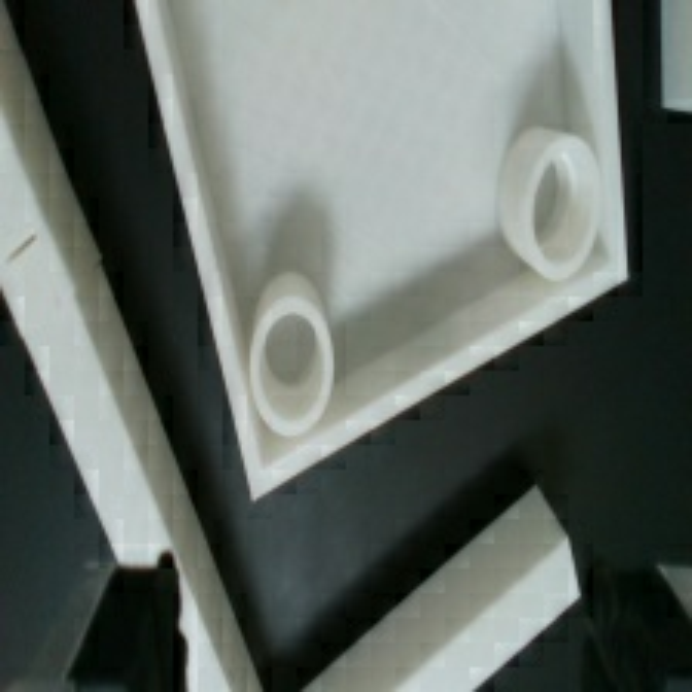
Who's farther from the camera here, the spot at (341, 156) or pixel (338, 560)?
pixel (338, 560)
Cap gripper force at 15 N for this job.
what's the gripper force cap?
15 N
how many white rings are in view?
There are two white rings.
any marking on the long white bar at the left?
a short brownish line
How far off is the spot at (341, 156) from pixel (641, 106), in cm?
14.0
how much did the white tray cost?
Can't tell the price from a photo.
